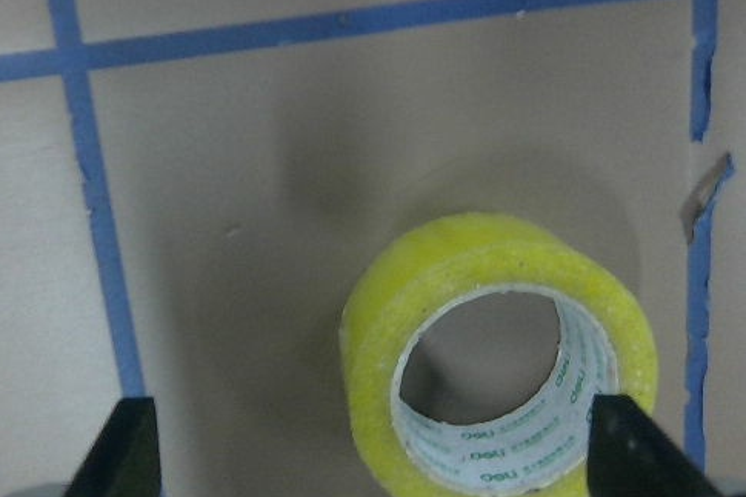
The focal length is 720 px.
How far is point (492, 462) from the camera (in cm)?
28.9
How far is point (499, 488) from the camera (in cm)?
27.5
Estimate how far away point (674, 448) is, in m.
0.120
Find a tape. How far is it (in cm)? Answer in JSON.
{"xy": [508, 473], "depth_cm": 28.2}
